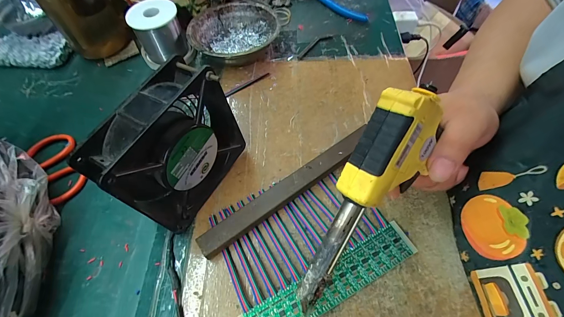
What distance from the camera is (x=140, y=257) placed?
0.869 feet

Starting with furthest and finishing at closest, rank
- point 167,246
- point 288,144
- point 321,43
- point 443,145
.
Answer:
1. point 321,43
2. point 288,144
3. point 167,246
4. point 443,145

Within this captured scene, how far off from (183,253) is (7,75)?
406 millimetres

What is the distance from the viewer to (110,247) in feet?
0.889

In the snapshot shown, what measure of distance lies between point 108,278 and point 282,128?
0.773 feet

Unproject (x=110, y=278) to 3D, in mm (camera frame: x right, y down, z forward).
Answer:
(-161, 113, 257)

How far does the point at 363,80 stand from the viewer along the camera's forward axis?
0.372 metres

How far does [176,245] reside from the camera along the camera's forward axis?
270 millimetres

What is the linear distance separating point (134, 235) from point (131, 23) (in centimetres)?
26.8

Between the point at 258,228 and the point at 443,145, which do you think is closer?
the point at 443,145

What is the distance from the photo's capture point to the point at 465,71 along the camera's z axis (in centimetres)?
29.3

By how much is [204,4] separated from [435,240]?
42.3 cm

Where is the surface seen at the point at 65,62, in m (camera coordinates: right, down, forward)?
(-0.333, -0.148, 0.419)

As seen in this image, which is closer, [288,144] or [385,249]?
[385,249]

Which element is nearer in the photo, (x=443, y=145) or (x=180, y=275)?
(x=443, y=145)

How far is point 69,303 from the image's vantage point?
0.811ft

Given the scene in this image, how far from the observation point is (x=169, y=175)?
0.225 m

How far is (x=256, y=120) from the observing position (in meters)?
0.344

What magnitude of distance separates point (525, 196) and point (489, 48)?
174 millimetres

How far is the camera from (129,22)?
35.4 cm

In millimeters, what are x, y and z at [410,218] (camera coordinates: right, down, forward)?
(126, 59, 274)

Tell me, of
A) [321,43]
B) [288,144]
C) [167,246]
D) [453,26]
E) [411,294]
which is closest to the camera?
[411,294]

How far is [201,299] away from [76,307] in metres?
0.114
